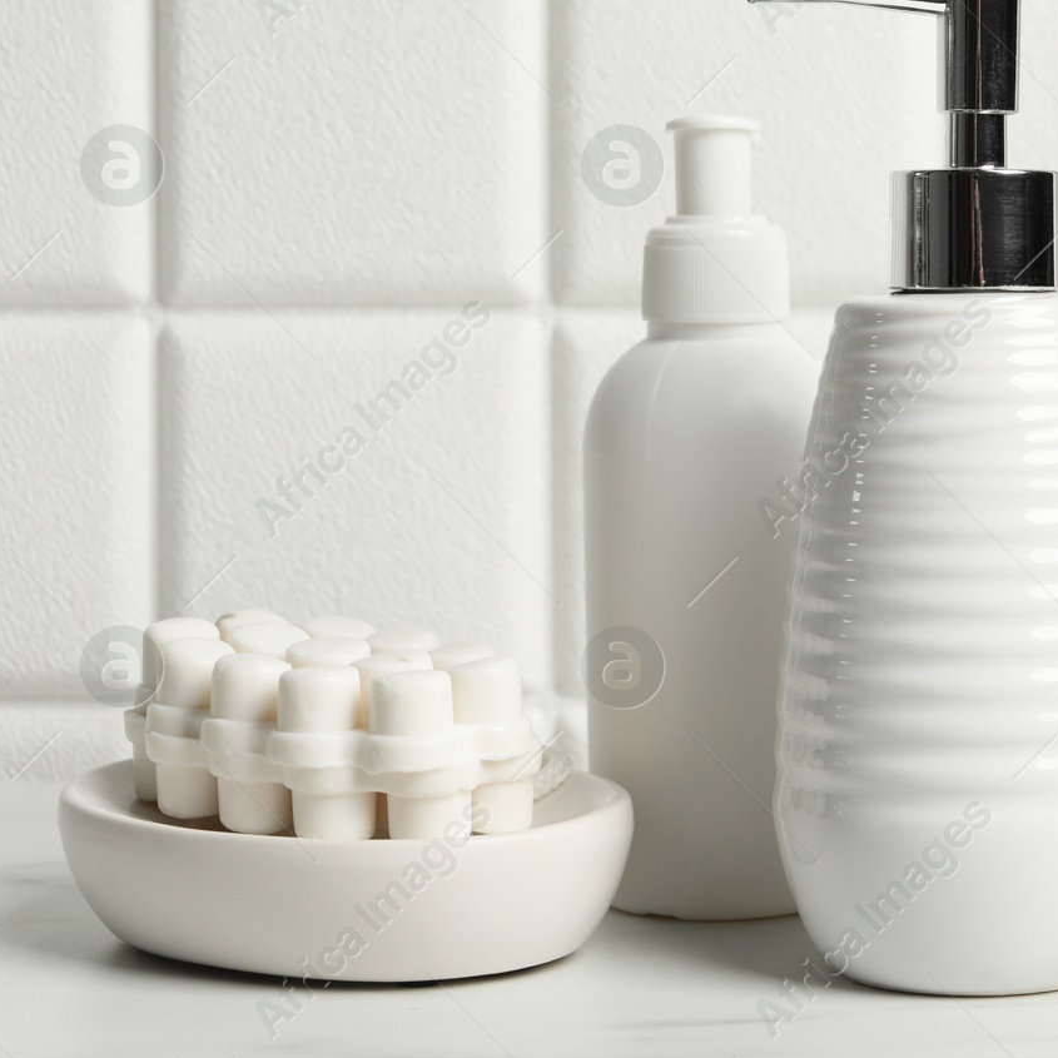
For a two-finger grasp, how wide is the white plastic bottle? 4.1 centimeters
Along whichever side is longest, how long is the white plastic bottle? 16.0 centimeters
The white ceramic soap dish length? 9.9 centimeters
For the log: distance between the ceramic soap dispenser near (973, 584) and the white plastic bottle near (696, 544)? 7.3 centimeters
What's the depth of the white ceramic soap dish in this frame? 48.2 centimeters
